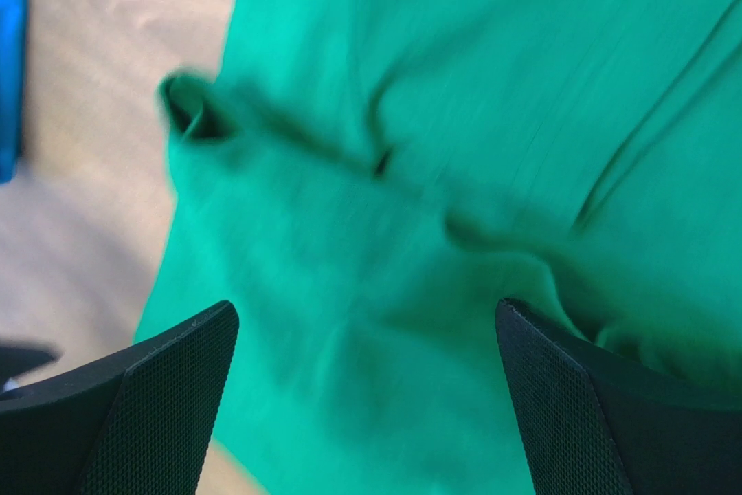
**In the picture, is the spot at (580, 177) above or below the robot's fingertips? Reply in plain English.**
The spot at (580, 177) appears above the robot's fingertips in the picture.

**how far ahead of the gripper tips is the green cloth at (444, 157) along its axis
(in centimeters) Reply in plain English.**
For the fingertips to be even with the green cloth at (444, 157), the arm must advance 4.4 centimeters.

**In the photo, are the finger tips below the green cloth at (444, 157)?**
Yes.

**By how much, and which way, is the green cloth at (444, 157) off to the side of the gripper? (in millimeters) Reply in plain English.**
To line the gripper up with the green cloth at (444, 157), it needs to move 28 millimeters right.

